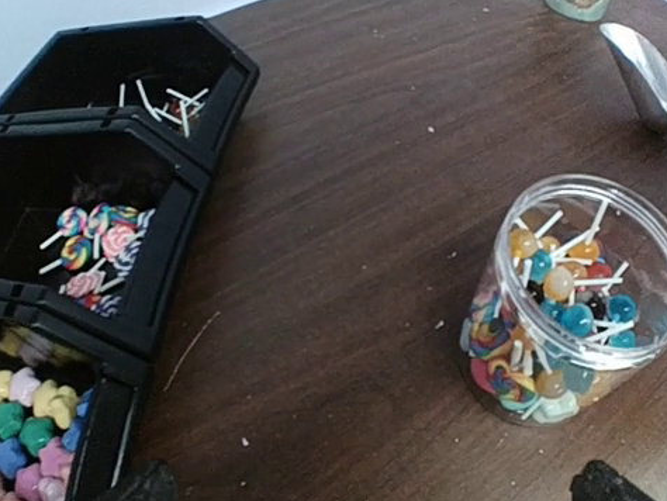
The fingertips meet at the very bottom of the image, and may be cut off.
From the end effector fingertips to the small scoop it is 15in.
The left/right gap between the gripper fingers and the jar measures 4in right.
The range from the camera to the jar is 8in.
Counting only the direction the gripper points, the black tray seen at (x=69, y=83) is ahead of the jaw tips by 11in.
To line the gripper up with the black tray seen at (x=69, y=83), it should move 10in left and 3in up.
